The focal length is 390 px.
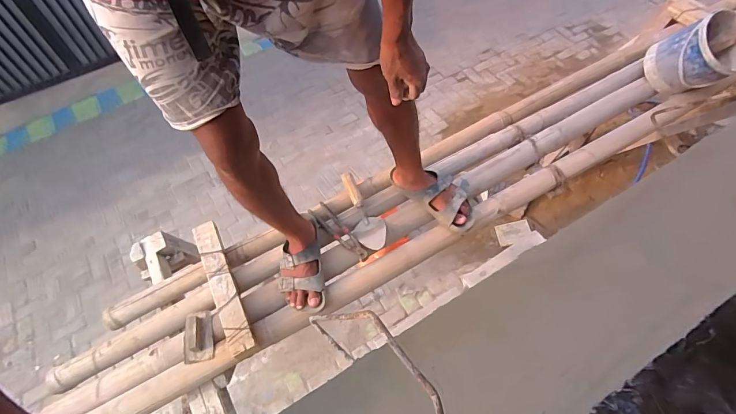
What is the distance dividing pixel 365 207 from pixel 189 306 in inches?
20.03

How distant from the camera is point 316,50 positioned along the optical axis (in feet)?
2.100

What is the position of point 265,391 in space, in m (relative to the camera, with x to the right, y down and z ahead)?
(-0.572, 1.026, 2.174)

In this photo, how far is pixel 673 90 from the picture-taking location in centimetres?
118.6

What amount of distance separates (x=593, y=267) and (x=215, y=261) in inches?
32.32

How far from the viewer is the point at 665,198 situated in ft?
1.552

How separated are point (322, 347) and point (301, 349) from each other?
14.8cm

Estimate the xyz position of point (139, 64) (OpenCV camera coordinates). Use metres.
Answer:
(-0.297, -0.186, 0.510)

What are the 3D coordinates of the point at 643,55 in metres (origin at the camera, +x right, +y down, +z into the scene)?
(0.863, -0.475, 1.227)

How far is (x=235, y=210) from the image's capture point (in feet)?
9.125

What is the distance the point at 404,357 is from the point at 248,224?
8.475 feet

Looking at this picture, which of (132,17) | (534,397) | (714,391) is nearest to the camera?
(534,397)

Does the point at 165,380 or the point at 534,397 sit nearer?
the point at 534,397

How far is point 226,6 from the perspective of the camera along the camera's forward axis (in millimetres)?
525

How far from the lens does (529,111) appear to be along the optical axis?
1.197 meters

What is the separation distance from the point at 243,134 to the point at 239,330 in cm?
46.8

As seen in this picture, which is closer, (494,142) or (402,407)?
(402,407)

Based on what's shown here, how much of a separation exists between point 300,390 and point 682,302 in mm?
2137

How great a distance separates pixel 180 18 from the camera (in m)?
0.468

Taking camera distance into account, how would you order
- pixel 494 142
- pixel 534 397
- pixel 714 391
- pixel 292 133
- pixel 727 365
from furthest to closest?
pixel 292 133, pixel 727 365, pixel 714 391, pixel 494 142, pixel 534 397

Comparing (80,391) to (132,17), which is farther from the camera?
(80,391)

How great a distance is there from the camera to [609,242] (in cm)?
45.5

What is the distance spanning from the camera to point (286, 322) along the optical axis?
92.2 centimetres
